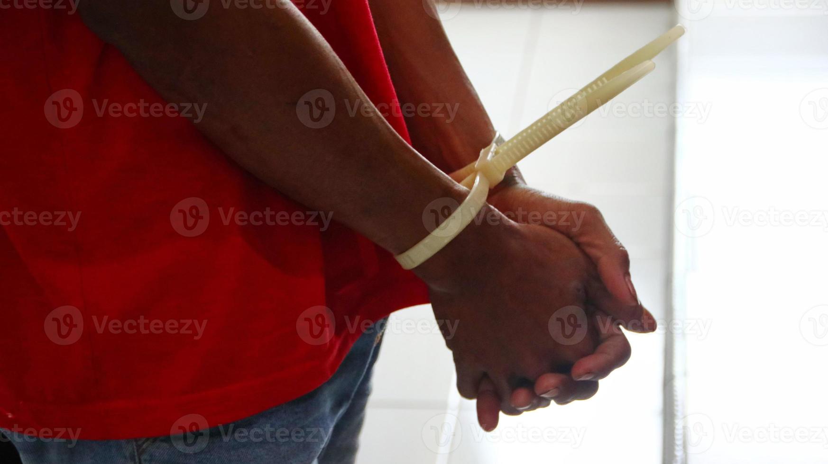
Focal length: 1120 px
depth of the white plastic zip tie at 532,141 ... 69.9 centimetres
